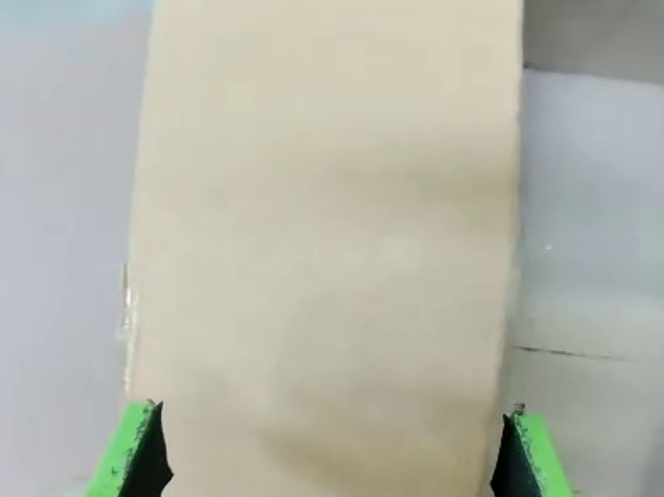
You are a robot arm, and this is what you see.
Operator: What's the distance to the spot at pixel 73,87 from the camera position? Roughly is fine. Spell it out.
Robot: thirty-three centimetres
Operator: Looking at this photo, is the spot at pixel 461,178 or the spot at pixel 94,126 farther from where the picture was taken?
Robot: the spot at pixel 94,126
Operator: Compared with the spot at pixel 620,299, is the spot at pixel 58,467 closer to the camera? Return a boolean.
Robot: false
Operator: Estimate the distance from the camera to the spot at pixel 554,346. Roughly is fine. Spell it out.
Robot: twenty-six centimetres
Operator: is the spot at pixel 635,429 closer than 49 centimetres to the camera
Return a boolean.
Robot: true
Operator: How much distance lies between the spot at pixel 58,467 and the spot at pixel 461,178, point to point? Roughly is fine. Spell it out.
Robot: thirty centimetres
